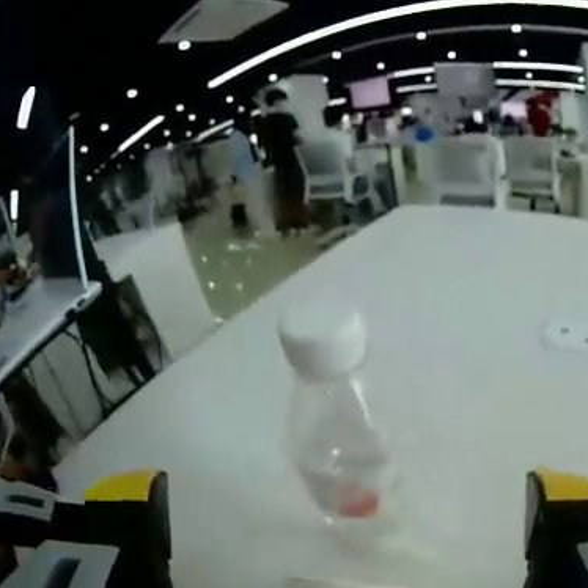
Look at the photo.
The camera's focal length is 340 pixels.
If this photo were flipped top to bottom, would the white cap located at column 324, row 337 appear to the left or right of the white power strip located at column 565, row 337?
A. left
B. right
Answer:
A
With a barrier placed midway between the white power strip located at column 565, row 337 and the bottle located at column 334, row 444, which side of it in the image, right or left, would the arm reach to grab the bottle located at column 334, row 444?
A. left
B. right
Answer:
A
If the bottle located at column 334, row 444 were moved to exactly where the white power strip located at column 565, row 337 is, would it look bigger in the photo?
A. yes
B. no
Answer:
B
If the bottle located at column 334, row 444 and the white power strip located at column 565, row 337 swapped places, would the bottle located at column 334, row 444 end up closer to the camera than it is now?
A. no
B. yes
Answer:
A
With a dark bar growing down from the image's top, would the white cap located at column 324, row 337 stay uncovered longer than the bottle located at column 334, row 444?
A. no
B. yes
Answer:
A
